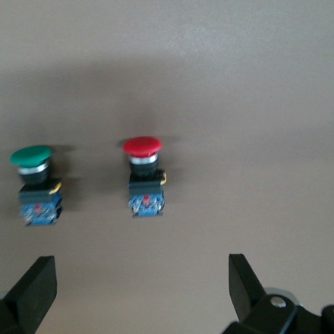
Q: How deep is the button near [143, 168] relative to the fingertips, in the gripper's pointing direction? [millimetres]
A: about 137 mm
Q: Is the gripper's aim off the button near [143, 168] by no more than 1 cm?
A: no
